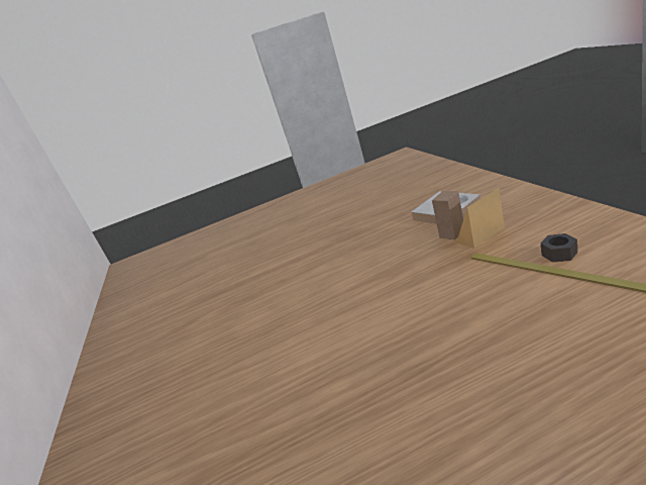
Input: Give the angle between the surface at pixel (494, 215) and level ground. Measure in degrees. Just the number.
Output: 90
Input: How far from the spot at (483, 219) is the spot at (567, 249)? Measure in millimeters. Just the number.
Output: 131
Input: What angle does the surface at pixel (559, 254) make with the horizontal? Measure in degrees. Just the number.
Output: 89
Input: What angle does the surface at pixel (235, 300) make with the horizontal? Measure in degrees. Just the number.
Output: 0
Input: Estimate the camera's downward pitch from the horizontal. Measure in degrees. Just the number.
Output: 24
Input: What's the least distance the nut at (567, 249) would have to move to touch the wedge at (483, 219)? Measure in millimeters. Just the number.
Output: 91
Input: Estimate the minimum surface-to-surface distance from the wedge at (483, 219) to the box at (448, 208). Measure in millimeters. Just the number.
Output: 8
